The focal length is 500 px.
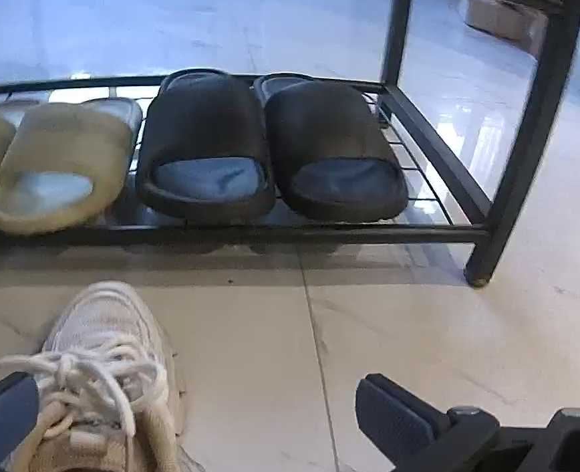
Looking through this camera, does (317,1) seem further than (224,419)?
Yes

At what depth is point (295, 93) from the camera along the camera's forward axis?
43.5 cm

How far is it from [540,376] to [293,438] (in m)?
0.216

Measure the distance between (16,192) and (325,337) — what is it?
0.877ft

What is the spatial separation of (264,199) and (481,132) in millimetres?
491

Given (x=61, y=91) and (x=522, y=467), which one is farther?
(x=61, y=91)

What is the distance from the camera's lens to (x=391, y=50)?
0.600 m

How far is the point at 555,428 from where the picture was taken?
0.263ft

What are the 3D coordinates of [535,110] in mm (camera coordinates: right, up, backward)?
(190, 95, -339)

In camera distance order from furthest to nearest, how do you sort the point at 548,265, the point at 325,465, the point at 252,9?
the point at 252,9, the point at 548,265, the point at 325,465

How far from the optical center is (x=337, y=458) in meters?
0.291

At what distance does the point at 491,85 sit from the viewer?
0.917 m

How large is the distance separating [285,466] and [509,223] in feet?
0.873

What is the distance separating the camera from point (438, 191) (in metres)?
0.501

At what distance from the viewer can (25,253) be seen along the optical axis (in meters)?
0.395

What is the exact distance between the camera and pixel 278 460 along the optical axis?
0.934 feet

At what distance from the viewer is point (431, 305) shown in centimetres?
41.0

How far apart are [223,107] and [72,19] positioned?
2.786 feet

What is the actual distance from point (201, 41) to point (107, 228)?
653mm

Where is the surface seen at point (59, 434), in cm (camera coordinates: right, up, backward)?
(-9.3, -8.2, -17.7)

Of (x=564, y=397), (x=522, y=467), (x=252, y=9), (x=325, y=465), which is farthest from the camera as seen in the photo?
(x=252, y=9)

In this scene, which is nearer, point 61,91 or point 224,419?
point 224,419

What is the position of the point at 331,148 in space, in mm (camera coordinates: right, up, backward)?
(35, 71, -406)
